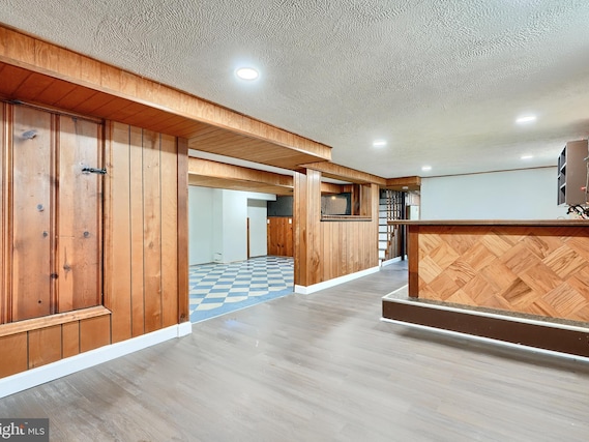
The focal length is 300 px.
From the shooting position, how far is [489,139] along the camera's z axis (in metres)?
3.86

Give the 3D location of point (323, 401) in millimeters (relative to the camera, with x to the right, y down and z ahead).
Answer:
(197, 1195, 1965)

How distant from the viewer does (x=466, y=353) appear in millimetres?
2601

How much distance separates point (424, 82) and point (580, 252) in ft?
6.71

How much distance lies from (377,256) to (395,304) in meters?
3.90

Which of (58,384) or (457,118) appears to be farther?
(457,118)

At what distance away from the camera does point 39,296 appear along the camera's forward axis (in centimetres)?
235

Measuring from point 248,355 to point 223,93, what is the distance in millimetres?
2301

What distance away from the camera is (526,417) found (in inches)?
67.7

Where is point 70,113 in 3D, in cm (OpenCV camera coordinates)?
(-177, -86, 246)

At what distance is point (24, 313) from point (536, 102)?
15.0ft

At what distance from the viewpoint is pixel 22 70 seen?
1852mm

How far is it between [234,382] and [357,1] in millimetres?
2540

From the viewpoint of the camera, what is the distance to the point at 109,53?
78.6 inches

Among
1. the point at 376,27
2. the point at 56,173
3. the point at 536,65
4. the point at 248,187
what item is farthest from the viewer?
the point at 248,187

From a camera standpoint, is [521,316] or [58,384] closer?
[58,384]

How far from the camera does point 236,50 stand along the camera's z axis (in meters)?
1.92

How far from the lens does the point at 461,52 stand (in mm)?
1869

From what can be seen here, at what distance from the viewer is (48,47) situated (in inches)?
74.8

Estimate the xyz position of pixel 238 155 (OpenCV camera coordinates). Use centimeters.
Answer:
(-74, -87, 403)

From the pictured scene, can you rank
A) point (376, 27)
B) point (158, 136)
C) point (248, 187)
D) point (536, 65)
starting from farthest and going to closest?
point (248, 187)
point (158, 136)
point (536, 65)
point (376, 27)

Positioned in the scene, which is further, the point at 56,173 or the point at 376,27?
the point at 56,173

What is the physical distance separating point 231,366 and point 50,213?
6.09ft
